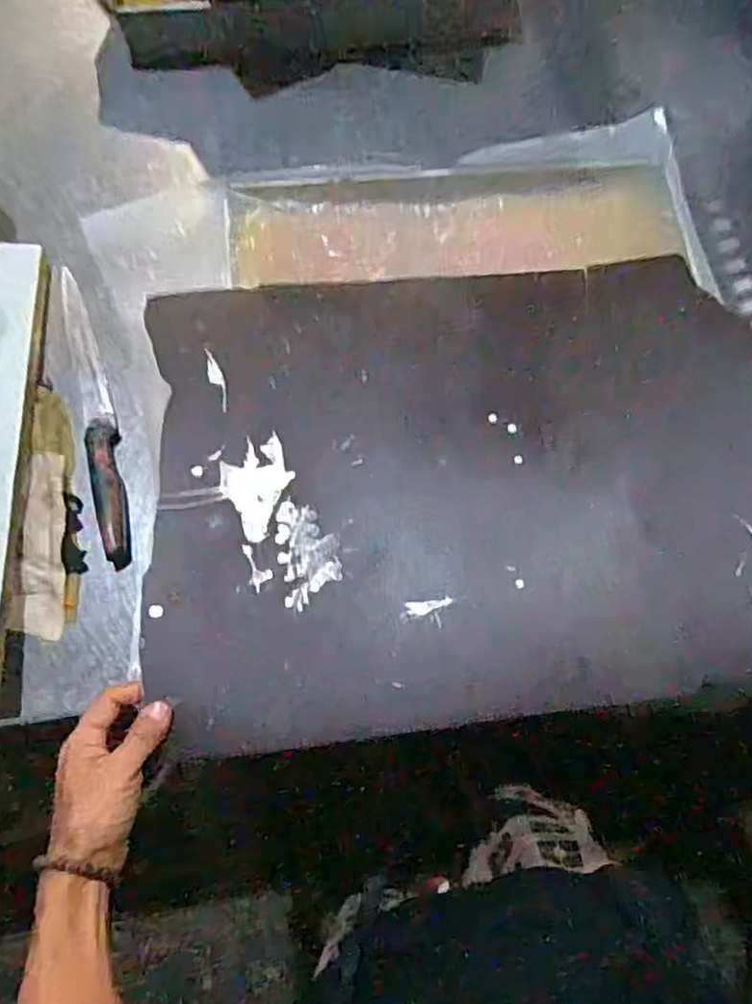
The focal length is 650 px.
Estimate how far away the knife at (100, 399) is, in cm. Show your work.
Edges: (68, 269), (118, 570)
Real size parallel to the image plane ≈ 29.4 cm
Size in the image = √((118 - 68)² + (570 - 269)²) = 305 px
Depth = focal length · real size / size in the image = 650 · 29.4 / 305 = 62.7 cm
